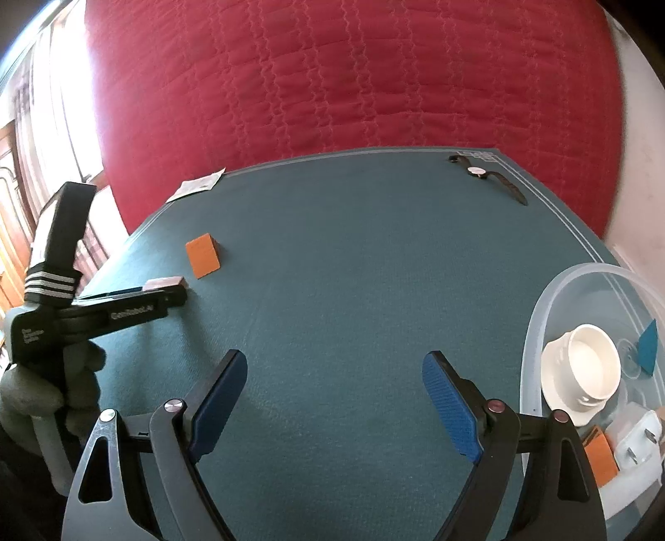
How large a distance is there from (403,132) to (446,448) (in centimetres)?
54.7

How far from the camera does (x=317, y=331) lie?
0.17m

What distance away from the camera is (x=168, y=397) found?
14.2cm

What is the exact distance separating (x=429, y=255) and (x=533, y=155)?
51.7 cm

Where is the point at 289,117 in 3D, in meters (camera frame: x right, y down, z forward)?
(-0.096, -0.361, 0.474)

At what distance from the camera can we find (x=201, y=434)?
6.1 cm

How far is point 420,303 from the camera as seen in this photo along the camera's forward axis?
172mm

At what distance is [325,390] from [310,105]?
1.780 ft

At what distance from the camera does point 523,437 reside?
0.05 m

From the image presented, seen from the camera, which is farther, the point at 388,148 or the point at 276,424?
the point at 388,148

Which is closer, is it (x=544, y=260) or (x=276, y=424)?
(x=276, y=424)

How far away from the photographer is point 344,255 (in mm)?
227

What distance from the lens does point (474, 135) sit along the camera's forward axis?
425 mm

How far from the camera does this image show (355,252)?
227 mm

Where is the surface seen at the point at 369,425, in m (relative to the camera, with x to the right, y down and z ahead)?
(0.019, 0.075, 0.117)

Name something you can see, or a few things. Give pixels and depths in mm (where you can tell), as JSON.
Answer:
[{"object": "clear plastic bin", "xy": [540, 308]}, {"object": "wristwatch", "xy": [482, 173], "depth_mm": 311}, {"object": "white cup", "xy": [590, 366]}]

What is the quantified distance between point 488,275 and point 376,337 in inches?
4.27

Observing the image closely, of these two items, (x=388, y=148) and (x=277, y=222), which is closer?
(x=277, y=222)
